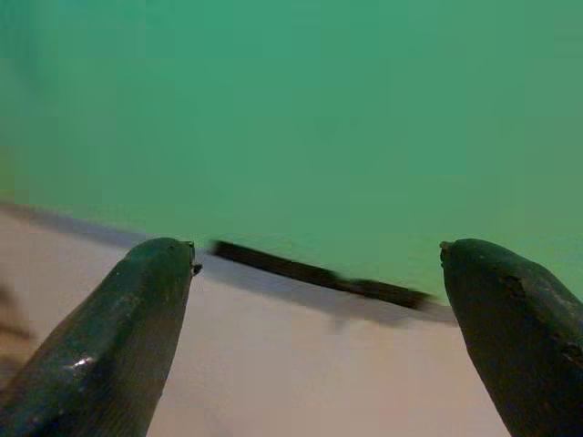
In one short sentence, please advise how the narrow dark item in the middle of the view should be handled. It should be grasped gently, as it looks thin and its material is unclear.
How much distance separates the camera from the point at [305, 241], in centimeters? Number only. 26
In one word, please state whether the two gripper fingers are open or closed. Open
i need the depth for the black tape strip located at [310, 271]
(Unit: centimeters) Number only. 27
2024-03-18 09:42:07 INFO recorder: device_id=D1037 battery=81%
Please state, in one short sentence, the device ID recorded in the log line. The recorded device ID is D1037.
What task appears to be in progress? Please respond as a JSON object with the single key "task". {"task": "possibly positioning a gripper to pick up a thin black strip"}
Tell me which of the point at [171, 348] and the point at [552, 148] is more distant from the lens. point at [552, 148]
